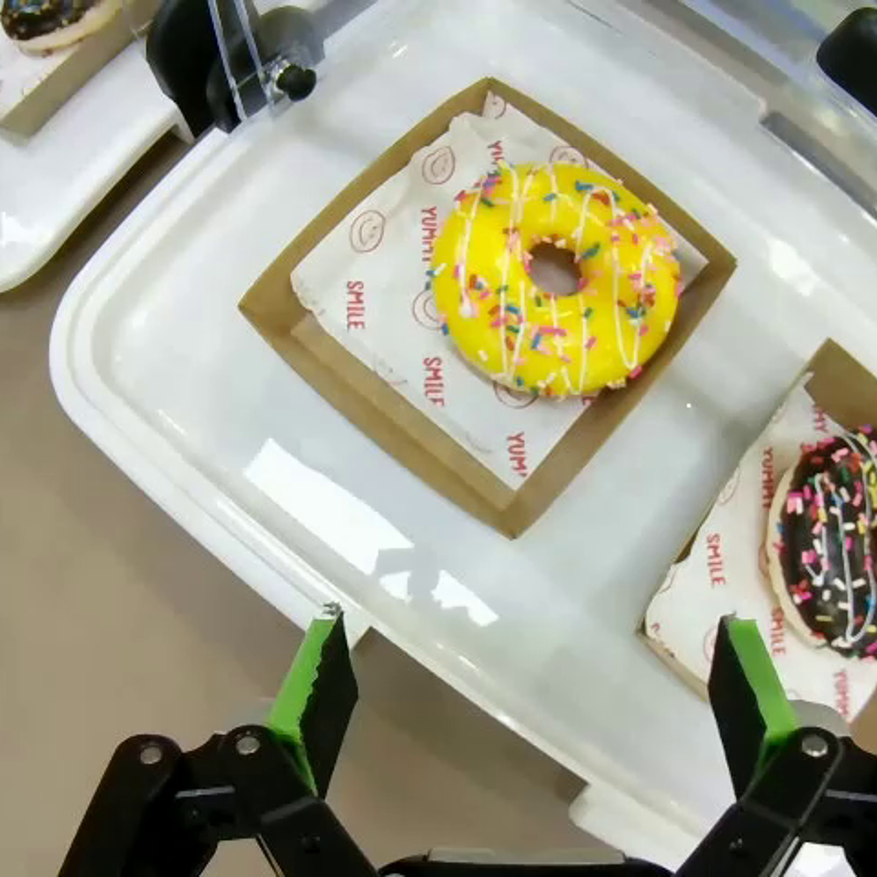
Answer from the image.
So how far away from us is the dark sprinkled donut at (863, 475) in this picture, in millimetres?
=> Approximately 227 millimetres.
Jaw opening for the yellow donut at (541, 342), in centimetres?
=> Approximately 9.1 centimetres.
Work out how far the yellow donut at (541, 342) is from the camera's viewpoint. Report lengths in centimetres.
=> Approximately 22.6 centimetres.
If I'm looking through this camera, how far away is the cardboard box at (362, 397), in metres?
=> Approximately 0.246 metres.
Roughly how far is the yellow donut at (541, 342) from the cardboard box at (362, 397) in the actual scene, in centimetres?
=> Approximately 7.1 centimetres.
